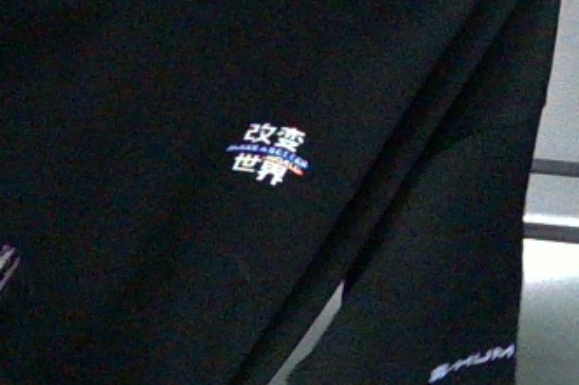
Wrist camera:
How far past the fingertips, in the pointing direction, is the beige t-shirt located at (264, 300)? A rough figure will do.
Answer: no beige t-shirt visible
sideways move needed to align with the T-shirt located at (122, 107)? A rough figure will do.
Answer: left by 6 centimetres
